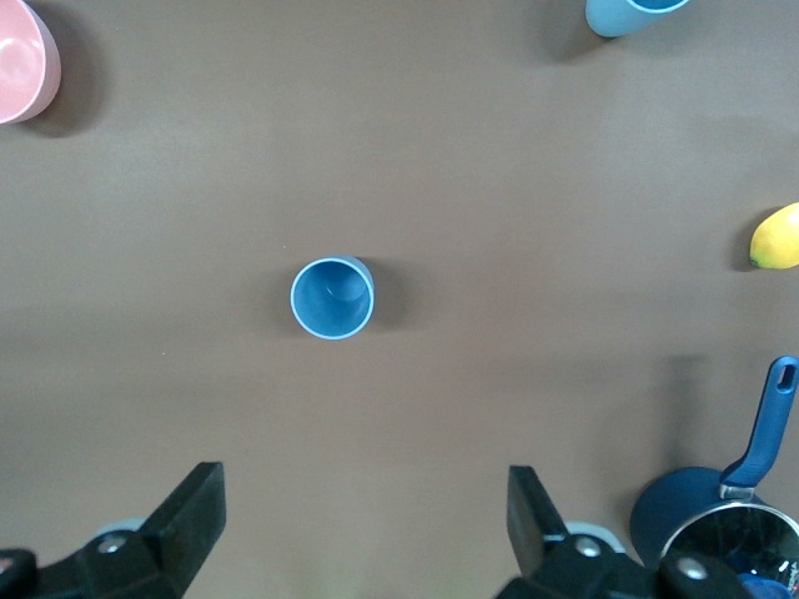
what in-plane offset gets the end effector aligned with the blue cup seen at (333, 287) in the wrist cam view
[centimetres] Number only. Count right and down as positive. [-6.4, -3.0]
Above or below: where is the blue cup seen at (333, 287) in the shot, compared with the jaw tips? above
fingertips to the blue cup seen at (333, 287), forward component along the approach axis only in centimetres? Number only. 39.6
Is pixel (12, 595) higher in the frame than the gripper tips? no
